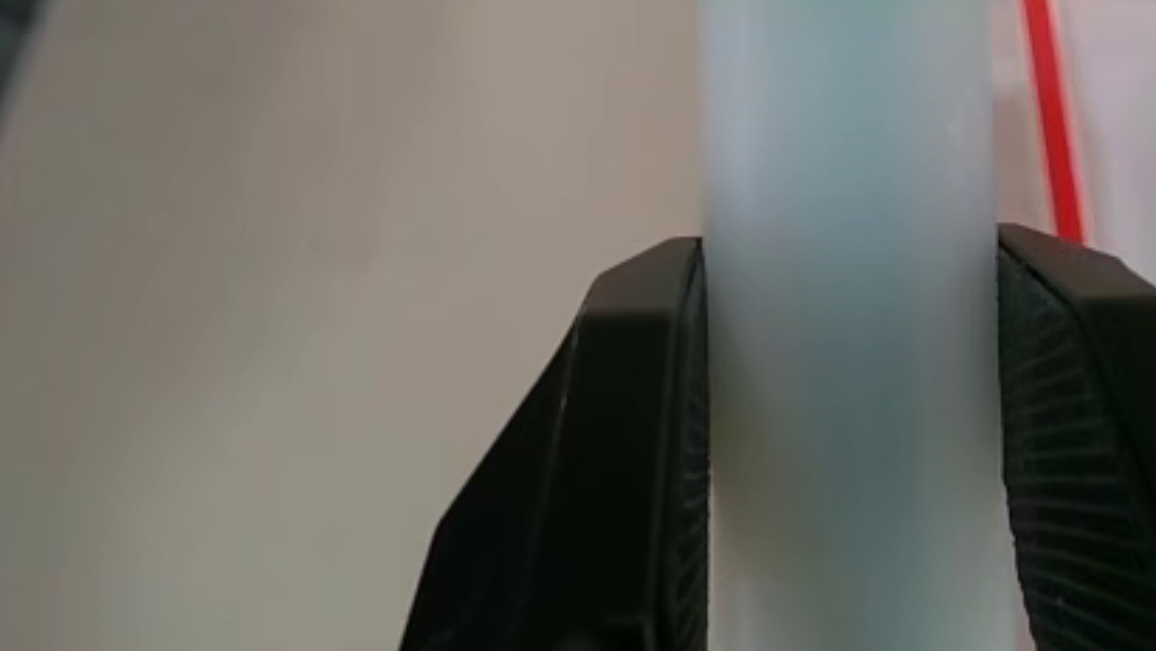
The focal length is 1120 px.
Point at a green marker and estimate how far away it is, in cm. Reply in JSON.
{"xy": [852, 238], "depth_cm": 8.9}
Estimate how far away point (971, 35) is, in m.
0.093
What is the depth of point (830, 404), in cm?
8.8
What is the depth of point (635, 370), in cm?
7.2
